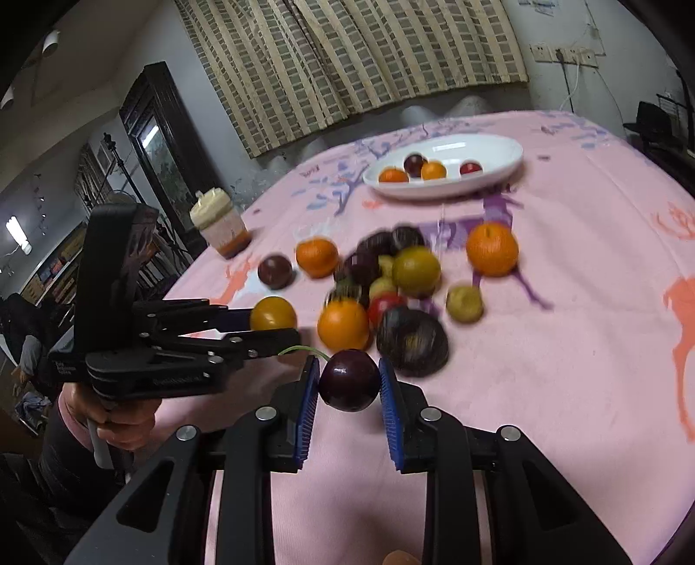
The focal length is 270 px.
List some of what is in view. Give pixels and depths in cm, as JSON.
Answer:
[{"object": "dark cherry", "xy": [350, 380], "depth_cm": 10.6}]

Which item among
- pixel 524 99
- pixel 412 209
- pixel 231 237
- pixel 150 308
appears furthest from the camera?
pixel 524 99

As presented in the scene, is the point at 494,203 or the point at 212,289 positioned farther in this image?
the point at 212,289

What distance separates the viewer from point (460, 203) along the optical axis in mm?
285

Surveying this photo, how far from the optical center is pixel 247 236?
467 millimetres

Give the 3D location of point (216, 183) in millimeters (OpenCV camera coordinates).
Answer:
(-880, -748, 1511)

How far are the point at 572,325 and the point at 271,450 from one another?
0.584 ft

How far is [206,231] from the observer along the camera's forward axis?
41.4 cm

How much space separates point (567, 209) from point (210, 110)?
1.774 metres

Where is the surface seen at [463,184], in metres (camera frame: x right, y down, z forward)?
(0.128, -0.127, 0.264)

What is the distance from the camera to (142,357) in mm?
104

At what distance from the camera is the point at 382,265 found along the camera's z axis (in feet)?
0.723

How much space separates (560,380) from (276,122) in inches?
55.75

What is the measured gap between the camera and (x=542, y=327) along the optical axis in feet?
0.454

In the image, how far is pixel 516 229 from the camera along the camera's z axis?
0.214m

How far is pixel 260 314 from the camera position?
0.195 m

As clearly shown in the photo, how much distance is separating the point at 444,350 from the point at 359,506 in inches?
4.03

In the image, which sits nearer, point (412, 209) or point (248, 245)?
point (412, 209)
